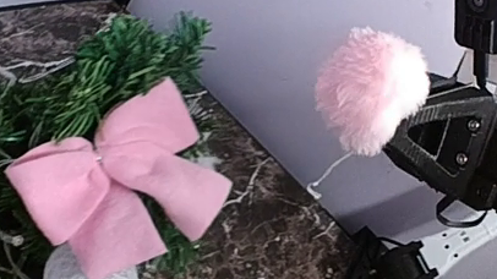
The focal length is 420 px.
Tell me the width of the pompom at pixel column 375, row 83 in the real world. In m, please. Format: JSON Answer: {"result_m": 0.046}
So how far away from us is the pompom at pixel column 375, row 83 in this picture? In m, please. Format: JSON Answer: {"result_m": 0.179}
